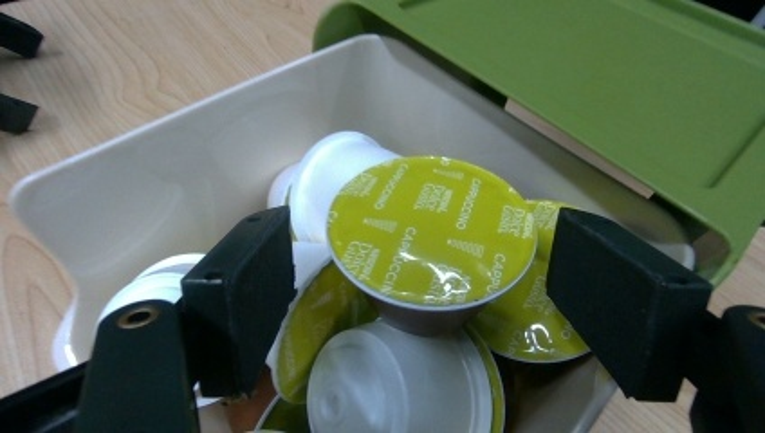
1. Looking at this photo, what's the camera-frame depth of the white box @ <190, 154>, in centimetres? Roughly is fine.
In camera coordinates, the white box @ <190, 154> has a depth of 13 centimetres.
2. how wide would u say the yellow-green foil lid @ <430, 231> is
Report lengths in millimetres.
The span of the yellow-green foil lid @ <430, 231> from edge to edge is 47 millimetres.
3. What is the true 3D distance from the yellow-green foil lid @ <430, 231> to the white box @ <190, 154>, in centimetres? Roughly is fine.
The vector from the yellow-green foil lid @ <430, 231> to the white box @ <190, 154> has a length of 9 centimetres.
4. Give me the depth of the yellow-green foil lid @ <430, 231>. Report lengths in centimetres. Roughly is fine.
The yellow-green foil lid @ <430, 231> appears at a camera distance of 10 centimetres.
